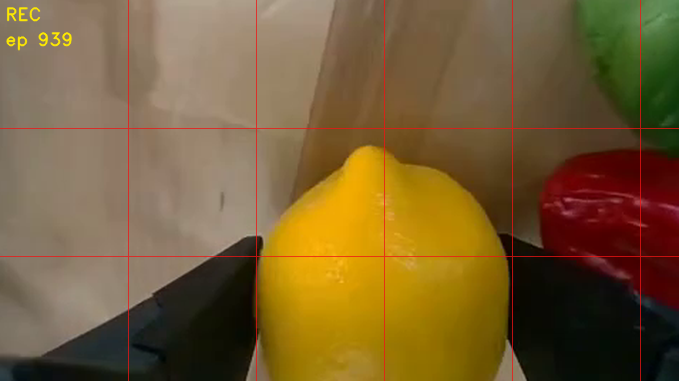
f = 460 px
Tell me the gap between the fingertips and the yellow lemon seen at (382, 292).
1.4 in

